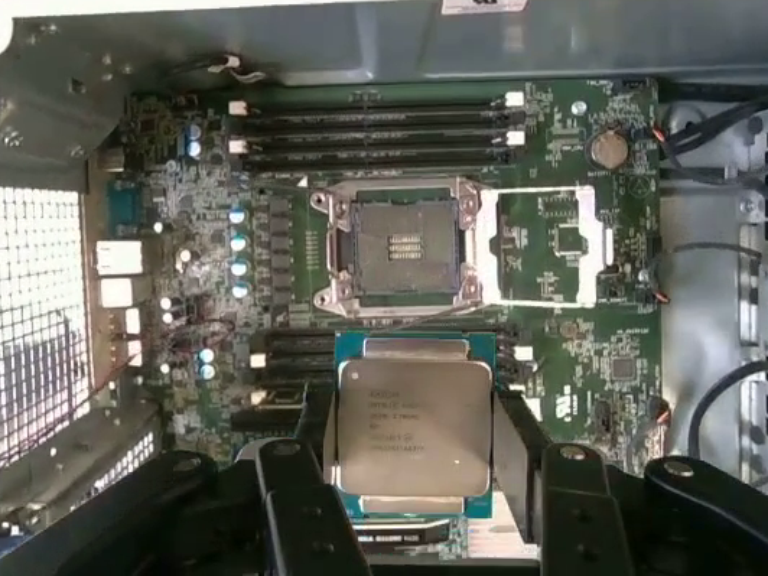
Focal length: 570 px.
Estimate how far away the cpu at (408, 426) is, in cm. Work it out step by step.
Physical size ≈ 5.0 cm
Opposite edges: (408, 515), (410, 334)
Size in the image = sqrt((410 - 408)^2 + (515 - 334)^2) = 181 px
Depth = focal length * physical size / size in the image = 570 * 5.0 / 181 = 15.7 cm
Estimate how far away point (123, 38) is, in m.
0.224
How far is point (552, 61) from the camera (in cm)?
28.5
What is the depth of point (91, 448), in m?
0.268
